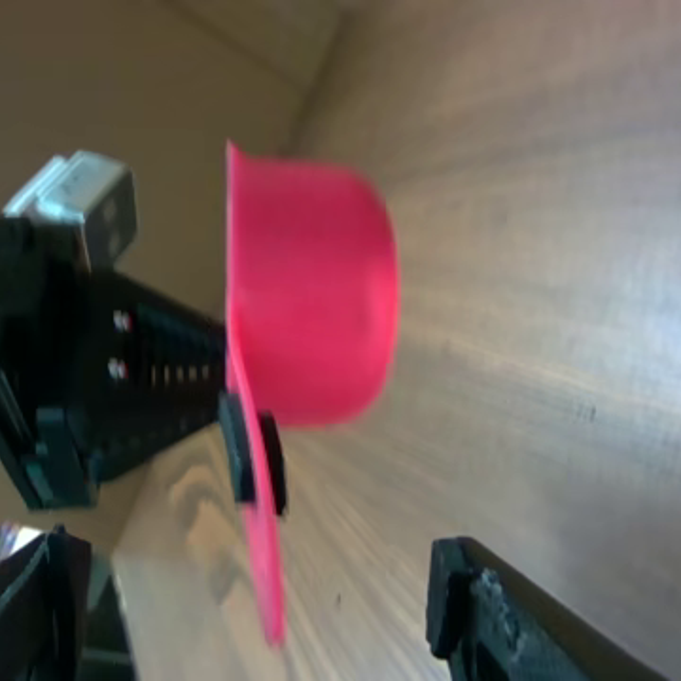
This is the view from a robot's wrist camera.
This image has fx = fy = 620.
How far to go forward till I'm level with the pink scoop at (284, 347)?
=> 6.6 cm
